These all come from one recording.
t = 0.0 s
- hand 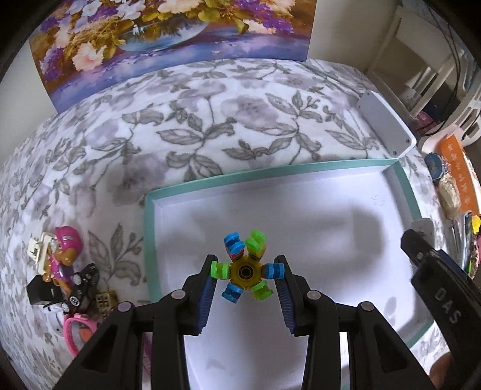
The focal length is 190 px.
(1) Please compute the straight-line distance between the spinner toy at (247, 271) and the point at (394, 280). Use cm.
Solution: 18.5 centimetres
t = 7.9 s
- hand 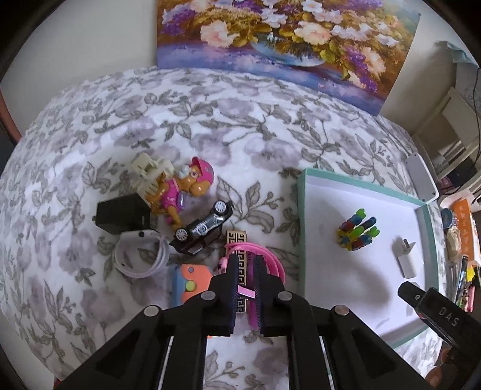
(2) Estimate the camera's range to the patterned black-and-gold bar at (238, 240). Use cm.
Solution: 17.7 centimetres
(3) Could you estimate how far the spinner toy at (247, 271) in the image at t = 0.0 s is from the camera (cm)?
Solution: 10.6 centimetres
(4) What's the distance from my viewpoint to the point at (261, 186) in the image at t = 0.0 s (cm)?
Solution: 17.1 centimetres
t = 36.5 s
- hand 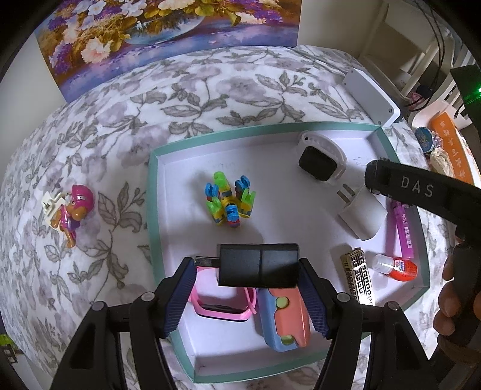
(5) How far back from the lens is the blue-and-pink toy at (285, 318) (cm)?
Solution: 13.2 centimetres
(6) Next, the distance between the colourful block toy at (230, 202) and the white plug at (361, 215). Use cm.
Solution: 12.3 centimetres
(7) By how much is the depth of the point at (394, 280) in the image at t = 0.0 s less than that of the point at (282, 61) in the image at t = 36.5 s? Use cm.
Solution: 10.6 centimetres
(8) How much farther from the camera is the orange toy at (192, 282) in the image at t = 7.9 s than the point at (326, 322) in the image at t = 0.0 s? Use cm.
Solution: 9.5 centimetres
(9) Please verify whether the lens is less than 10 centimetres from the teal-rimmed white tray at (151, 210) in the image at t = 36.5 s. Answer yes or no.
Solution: no
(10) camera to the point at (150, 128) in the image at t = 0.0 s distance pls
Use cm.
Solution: 19.7 centimetres
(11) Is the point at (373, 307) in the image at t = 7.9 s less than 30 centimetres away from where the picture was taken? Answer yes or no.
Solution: yes
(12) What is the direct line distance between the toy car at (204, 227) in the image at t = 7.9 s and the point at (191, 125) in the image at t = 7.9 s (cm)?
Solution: 16.8 centimetres
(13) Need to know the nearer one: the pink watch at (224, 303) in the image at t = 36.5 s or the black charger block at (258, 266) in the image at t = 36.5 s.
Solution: the black charger block
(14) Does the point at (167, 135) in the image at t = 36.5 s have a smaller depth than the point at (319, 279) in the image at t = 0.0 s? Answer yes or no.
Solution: no
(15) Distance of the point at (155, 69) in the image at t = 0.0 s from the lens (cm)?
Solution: 24.7 centimetres
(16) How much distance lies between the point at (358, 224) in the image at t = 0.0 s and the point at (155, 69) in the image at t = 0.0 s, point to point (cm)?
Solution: 41.7 centimetres
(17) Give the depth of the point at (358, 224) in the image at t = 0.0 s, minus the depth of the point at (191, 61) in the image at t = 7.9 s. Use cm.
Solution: -14.5 centimetres
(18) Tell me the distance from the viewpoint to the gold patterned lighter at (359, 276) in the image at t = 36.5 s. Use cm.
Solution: 14.5 centimetres
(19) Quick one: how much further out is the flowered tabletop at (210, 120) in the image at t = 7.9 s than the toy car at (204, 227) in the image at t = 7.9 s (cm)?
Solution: 9.2 centimetres
